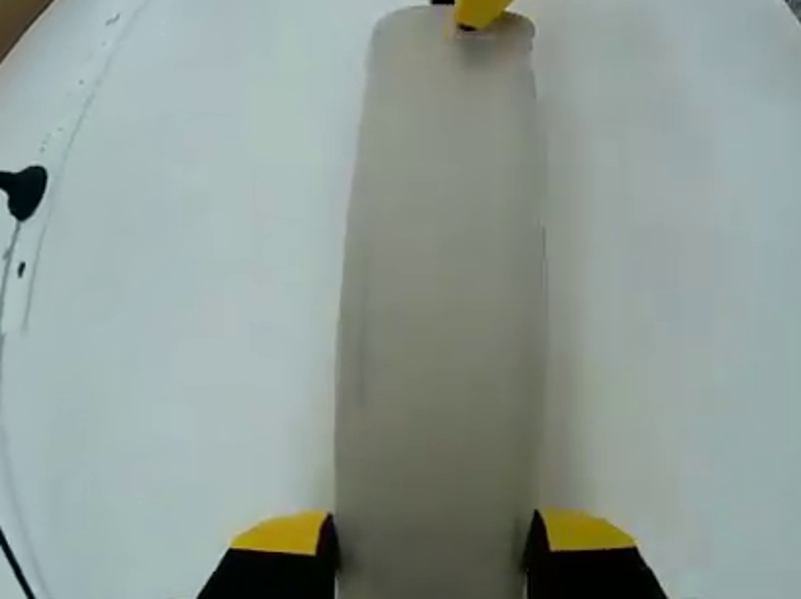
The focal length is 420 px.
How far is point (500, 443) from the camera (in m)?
0.10
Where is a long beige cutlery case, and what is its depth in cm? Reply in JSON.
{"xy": [441, 302], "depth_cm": 10.3}
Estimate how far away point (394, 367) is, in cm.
10.2
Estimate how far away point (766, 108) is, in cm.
17.1
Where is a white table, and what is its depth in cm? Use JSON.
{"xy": [171, 361], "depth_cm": 14.4}
